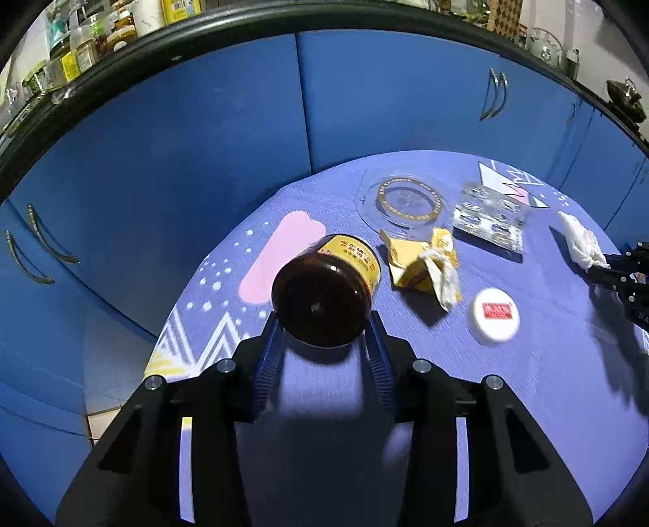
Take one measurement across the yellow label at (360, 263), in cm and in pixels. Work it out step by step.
True size ≈ 3.2 cm
Edge pixels: (331, 239), (379, 279)
Size in the image = sqrt((379 - 331)^2 + (279 - 239)^2) = 62 px
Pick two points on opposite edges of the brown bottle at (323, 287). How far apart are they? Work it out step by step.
True size ≈ 4.1 cm
Edge pixels: (277, 274), (371, 302)
Size in the image = sqrt((371 - 277)^2 + (302 - 274)^2) = 98 px
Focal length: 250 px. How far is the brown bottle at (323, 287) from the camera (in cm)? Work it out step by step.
Distance from the camera = focal length * true size / size in the image = 250 * 4.1 / 98 = 10.5 cm
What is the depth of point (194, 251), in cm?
30.6
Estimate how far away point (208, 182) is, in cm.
24.6
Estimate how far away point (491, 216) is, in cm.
18.8
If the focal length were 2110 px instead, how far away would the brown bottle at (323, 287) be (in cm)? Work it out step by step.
Distance from the camera = focal length * true size / size in the image = 2110 * 4.1 / 98 = 88.3 cm
